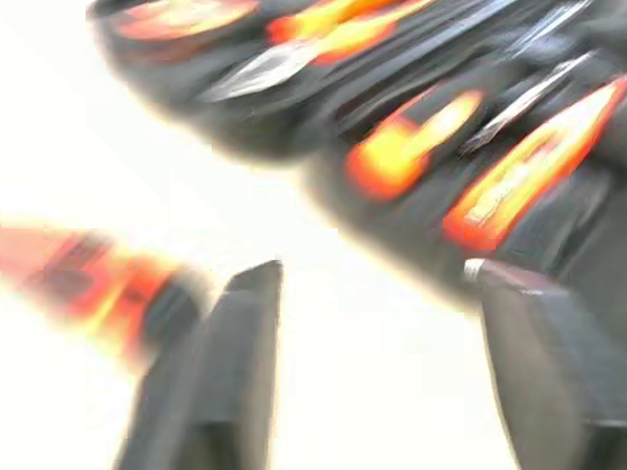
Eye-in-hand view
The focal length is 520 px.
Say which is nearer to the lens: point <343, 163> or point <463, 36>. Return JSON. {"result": "point <343, 163>"}
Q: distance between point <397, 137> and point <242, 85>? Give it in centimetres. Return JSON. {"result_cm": 7.4}
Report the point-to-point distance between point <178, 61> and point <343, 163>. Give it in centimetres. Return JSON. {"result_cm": 10.1}
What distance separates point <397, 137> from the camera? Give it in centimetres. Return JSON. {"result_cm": 18.7}
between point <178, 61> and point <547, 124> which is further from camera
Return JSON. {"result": "point <178, 61>"}
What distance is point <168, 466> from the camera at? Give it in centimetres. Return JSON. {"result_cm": 8.8}
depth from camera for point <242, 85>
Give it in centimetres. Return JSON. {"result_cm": 22.0}
